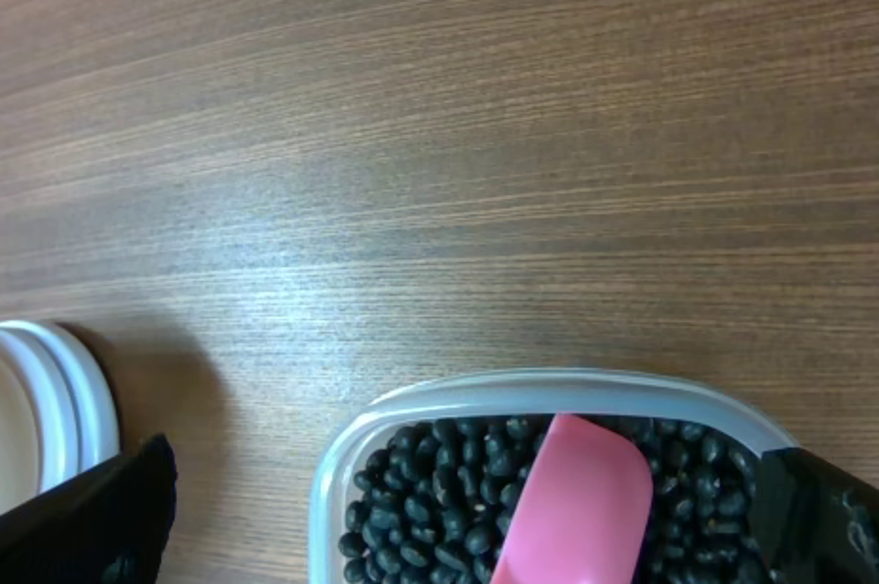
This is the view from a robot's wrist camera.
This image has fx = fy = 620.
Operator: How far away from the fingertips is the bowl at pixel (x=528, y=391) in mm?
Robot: 95 mm
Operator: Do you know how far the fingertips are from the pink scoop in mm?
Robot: 90 mm
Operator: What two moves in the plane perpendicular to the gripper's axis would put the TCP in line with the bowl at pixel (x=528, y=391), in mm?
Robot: right 16 mm, then down 46 mm
